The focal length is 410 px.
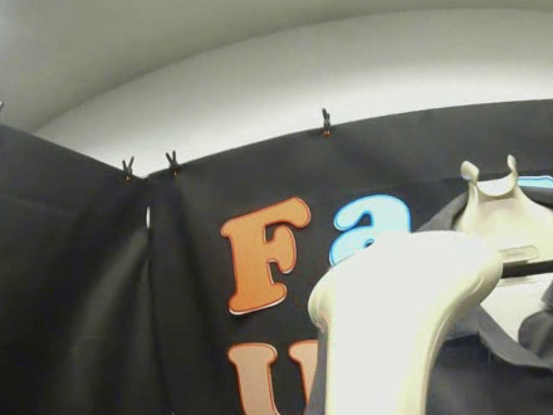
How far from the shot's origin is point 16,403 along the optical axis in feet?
2.427

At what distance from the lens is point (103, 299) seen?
1119mm

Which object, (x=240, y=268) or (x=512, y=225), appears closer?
(x=512, y=225)

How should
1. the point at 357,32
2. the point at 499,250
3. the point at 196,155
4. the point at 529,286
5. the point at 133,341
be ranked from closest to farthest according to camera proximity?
1. the point at 529,286
2. the point at 499,250
3. the point at 133,341
4. the point at 196,155
5. the point at 357,32

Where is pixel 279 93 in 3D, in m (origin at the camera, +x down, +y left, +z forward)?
(-0.603, 0.009, 1.837)

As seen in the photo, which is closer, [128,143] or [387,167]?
[387,167]

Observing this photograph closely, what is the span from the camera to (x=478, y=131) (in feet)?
3.546

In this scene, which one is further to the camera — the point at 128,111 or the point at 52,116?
the point at 52,116

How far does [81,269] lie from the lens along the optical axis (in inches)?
43.11

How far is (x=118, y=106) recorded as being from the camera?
2381 millimetres

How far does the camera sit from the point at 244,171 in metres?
1.368

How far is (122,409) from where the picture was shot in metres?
0.977

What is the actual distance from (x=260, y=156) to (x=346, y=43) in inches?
40.12

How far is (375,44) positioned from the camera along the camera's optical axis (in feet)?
6.125

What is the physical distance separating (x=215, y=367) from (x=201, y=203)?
61.2 centimetres

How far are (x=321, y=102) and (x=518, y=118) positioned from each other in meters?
0.860

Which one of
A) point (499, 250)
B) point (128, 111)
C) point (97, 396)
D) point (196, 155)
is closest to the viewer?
point (499, 250)

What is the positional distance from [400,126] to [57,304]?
1124mm

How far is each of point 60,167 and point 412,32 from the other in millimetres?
1694

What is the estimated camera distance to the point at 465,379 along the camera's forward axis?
291mm

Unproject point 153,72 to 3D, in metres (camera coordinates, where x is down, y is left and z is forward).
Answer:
(-1.018, 0.796, 2.418)

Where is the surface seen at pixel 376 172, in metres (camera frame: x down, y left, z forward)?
(-0.119, -0.276, 1.152)

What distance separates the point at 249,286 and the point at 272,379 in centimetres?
30.5
